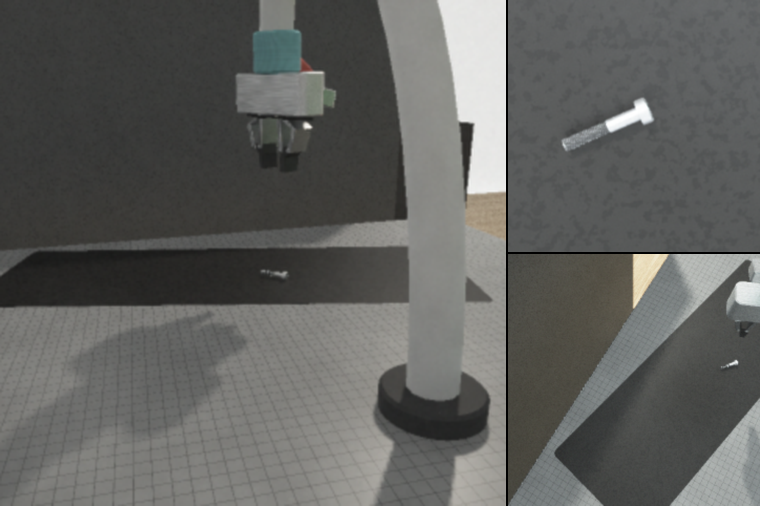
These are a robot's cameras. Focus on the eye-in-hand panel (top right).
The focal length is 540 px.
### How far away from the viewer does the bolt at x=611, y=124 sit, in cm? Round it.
24 centimetres

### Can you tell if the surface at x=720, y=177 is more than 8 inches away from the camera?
yes

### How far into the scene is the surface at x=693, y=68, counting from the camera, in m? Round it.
0.24 metres

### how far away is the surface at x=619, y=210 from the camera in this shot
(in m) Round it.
0.26 metres

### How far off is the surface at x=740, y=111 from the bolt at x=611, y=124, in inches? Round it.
2 inches

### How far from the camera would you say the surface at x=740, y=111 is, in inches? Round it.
10 inches

